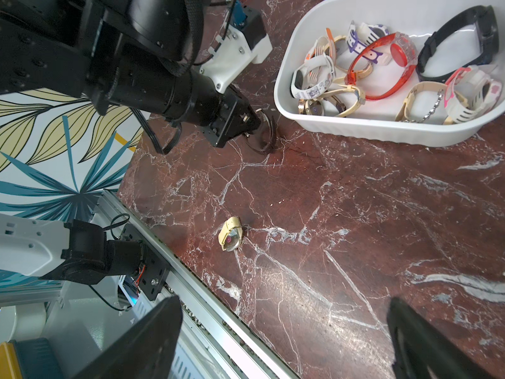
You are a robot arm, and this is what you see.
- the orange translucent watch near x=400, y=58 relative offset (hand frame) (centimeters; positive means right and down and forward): 14.1, -10.1, 22.8
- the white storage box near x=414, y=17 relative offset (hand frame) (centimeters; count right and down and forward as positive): 16.5, -14.4, 26.0
